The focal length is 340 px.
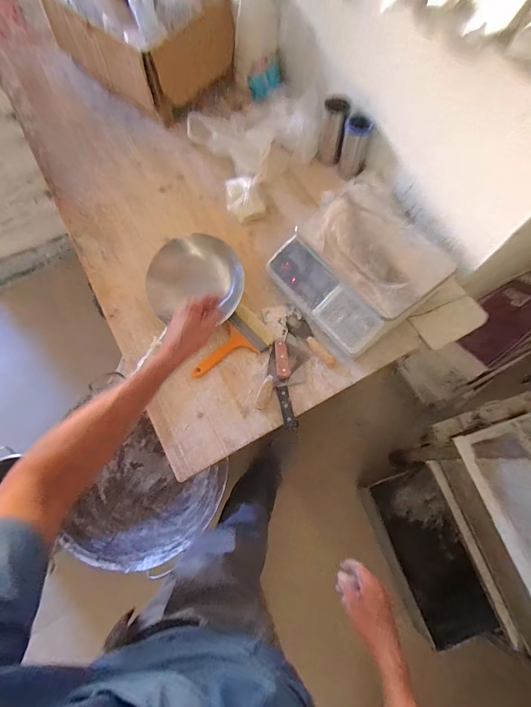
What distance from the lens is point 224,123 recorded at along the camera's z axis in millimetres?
1016

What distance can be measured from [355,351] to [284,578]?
1180 mm

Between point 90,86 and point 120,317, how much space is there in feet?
3.154

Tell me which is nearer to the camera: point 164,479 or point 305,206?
point 305,206

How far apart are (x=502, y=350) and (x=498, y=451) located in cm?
57.0

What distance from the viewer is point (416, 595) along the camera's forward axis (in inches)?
53.22

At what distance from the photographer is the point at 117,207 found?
3.347 ft

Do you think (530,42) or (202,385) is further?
(202,385)

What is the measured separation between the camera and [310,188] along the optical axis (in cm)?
101.8

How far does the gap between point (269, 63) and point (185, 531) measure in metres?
1.461

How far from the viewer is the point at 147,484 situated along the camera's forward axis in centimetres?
114.0

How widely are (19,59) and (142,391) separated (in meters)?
1.565

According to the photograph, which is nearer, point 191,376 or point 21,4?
point 191,376

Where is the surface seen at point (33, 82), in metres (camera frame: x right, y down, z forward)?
(-0.839, -0.982, 1.239)

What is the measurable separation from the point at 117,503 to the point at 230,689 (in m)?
0.895

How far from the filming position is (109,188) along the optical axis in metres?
1.051

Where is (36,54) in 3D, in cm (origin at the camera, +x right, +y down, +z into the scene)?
(-84.7, -110.7, 126.8)

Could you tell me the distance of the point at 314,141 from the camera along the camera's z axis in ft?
3.302

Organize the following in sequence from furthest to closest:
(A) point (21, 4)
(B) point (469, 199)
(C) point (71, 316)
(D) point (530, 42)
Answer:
(C) point (71, 316)
(A) point (21, 4)
(B) point (469, 199)
(D) point (530, 42)

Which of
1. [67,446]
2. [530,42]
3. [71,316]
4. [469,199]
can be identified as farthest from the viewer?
[71,316]

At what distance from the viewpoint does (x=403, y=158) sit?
0.880 m

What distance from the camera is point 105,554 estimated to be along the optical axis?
950 millimetres

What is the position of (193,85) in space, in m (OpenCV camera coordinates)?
(-0.224, -0.834, 1.065)
